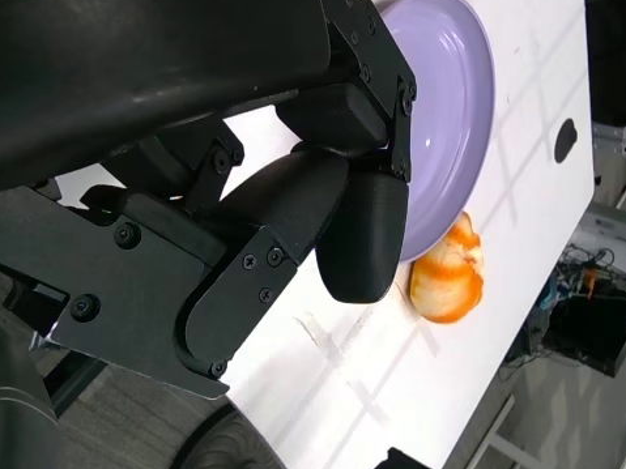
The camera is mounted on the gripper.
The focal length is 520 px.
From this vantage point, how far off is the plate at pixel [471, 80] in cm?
43.0
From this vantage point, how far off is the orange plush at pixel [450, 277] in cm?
46.3
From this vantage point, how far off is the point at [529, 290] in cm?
75.5
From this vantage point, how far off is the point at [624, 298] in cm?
275.5
